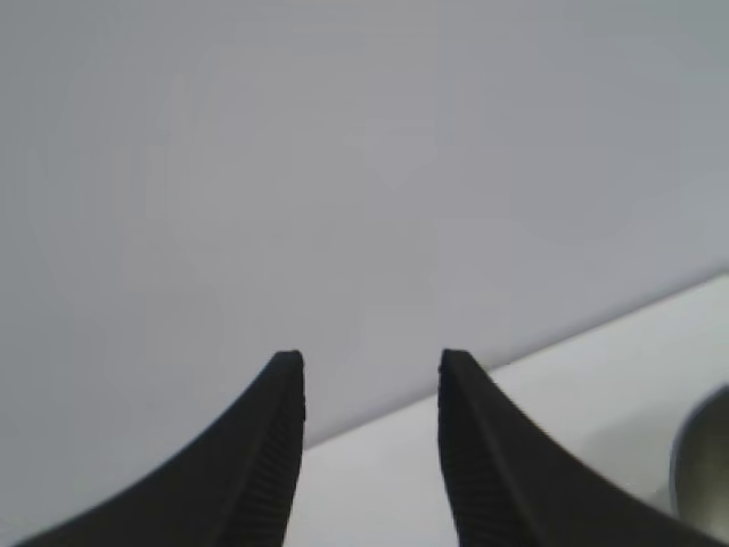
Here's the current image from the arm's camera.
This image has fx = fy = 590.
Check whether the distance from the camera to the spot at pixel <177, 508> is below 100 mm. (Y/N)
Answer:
Y
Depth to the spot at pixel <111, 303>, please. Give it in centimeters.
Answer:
34.4 cm
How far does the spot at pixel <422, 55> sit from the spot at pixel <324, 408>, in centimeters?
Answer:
26.3 cm
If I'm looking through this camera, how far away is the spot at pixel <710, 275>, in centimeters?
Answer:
52.2 cm
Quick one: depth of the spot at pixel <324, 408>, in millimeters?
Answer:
449 mm
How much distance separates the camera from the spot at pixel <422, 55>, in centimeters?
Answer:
35.1 cm
